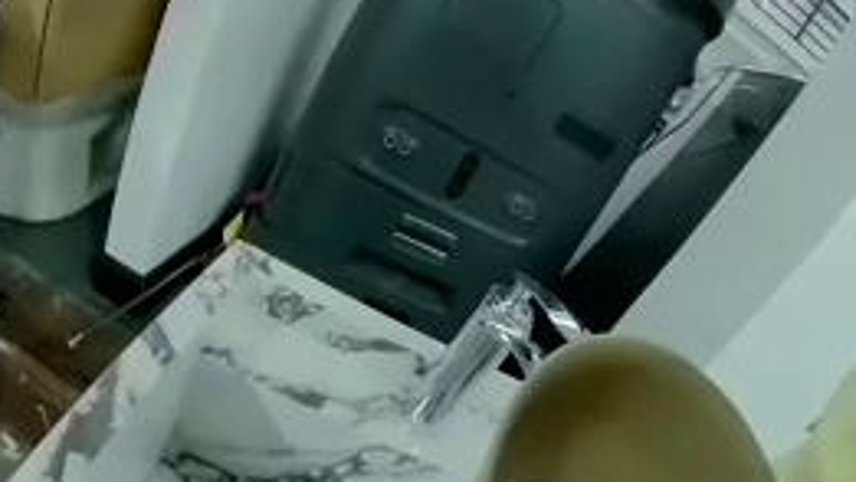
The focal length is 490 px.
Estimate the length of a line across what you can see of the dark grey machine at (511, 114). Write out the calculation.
Physical span ≈ 52.0 cm
Endpoints: (354, 14), (616, 182)
Span in pixels = √((616 − 354)² + (182 − 14)²) = 311 px
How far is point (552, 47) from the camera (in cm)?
71.7
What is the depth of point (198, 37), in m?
0.630
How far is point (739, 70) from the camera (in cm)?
107.1
